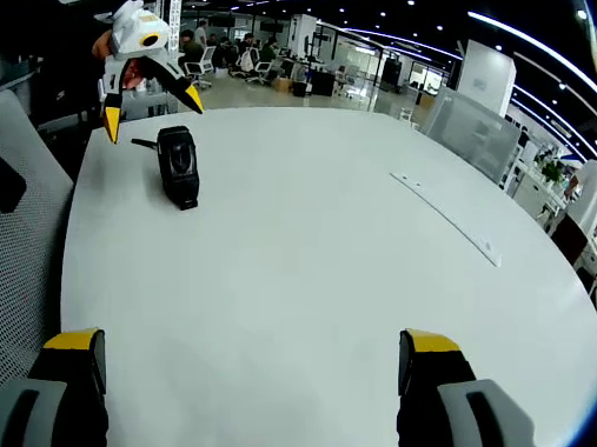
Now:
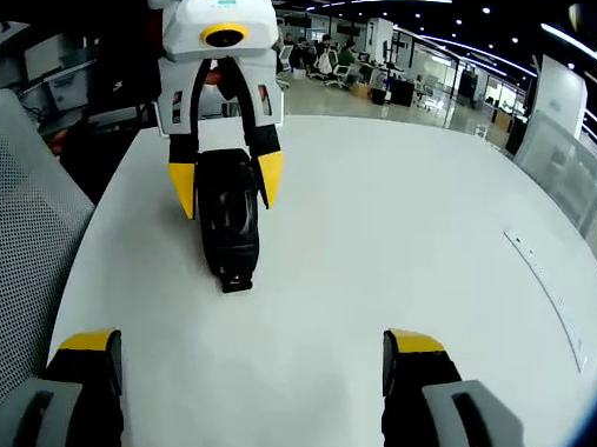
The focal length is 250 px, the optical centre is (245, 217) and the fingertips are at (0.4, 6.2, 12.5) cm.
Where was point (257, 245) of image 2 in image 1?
[198, 178]
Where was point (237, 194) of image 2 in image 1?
[185, 146]
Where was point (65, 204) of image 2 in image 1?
[53, 181]
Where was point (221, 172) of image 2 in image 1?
[174, 140]
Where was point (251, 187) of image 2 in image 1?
[192, 144]
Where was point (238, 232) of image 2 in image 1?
[186, 170]
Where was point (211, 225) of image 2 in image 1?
[170, 166]
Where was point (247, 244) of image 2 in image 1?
[192, 177]
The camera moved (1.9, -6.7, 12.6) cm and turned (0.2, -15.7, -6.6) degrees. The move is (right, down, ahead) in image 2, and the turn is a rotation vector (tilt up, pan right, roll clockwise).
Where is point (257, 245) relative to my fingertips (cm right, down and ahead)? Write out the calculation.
In image 1: (198, 178)
Lens distortion: small
Corrected for the turn = (198, 178) rotated by (-0.2, 15.7, 6.6) degrees = (272, 178)
Parallax in y = 178 - 245 = -67 px
Pixels from centre = 178 - 217 = -39 px
Depth = (focal length · move down - pixels from centre · move ahead) / parallax = (250 · (-6.7) - (-39) · 12.6) / (-67) = (-1675 - (-491.4)) / (-67) = -1183.6 / (-67) = 17.7 cm
Right of the camera = (x - centre x) · depth / focal length = (257 - 245) · 17.7 / 250 = 0.8 cm
Down from the camera = (y - centre y) · depth / focal length = (245 - 217) · 17.7 / 250 = 2.0 cm
From the fingertips = (right, down, depth) - fingertips = (0.8, 2.0, 17.7) - (0.4, 6.2, 12.5) = (0.4, -4.2, 5.2) cm
Between the fingers? no
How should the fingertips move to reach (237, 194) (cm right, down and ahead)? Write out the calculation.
In image 1: (185, 146)
Lens distortion: too large to triangulate
Estimated depth ≈ 17.2 cm
Right of the camera = (x - centre x) · depth / focal length = (237 - 245) · 17.2 / 250 = -0.6 cm
Down from the camera = (y - centre y) · depth / focal length = (194 - 217) · 17.2 / 250 = -1.6 cm
From the fingertips = (right, down, depth) - fingertips = (-0.6, -1.6, 17.2) - (0.4, 6.2, 12.5) = (-1.0, -7.8, 4.7) cm
Between the fingers? no
